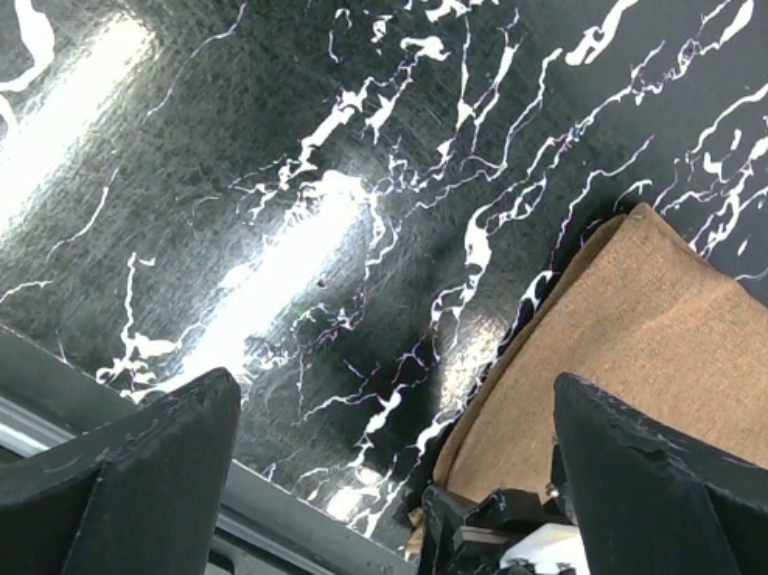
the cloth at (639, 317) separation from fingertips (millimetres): 242
